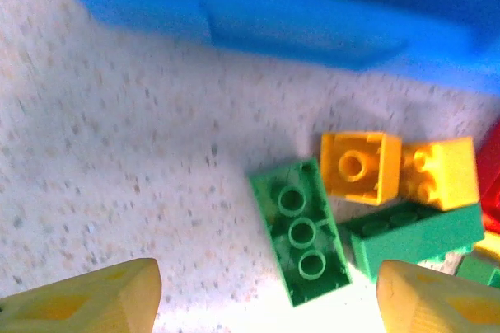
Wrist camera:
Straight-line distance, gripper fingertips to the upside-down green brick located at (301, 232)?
59 mm
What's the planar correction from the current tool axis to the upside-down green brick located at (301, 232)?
15 mm to the right and 26 mm down
